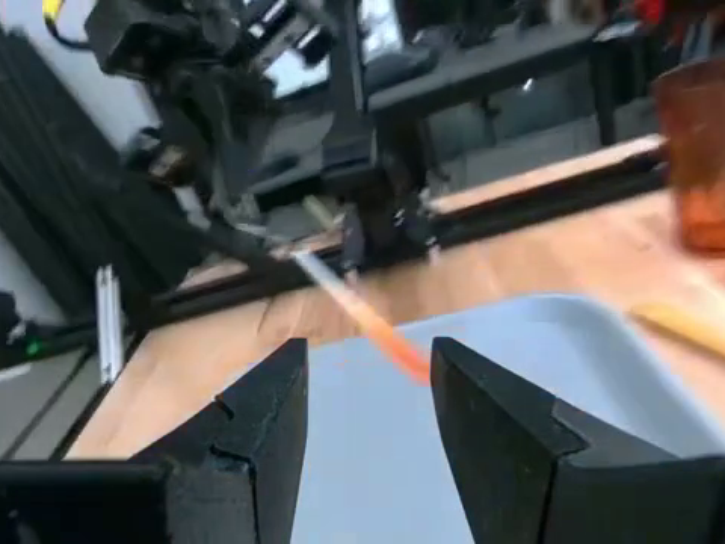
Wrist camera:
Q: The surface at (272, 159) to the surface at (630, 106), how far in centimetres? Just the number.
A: 323.4
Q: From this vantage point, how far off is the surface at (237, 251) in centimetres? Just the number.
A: 63.2
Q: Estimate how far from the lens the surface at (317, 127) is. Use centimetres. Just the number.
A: 123.9
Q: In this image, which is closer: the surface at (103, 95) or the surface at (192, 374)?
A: surface at (192, 374)
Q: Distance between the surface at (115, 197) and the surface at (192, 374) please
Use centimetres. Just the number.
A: 24.6
